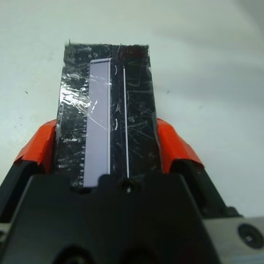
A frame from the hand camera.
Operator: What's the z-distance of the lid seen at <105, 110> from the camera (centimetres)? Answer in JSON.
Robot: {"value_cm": 10.6}
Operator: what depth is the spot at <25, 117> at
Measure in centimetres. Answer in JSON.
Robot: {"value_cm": 11.3}
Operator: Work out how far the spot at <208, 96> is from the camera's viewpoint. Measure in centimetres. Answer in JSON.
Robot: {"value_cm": 17.7}
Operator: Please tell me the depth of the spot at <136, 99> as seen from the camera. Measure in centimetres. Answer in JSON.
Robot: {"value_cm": 11.2}
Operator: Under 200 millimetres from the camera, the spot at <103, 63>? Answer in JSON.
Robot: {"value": true}
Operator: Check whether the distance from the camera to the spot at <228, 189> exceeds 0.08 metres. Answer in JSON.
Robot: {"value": true}
